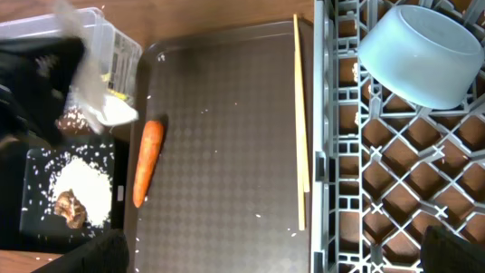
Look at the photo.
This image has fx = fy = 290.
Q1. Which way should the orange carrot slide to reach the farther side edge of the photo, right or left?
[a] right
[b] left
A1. [a] right

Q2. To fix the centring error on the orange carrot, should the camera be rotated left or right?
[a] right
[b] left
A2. [b] left

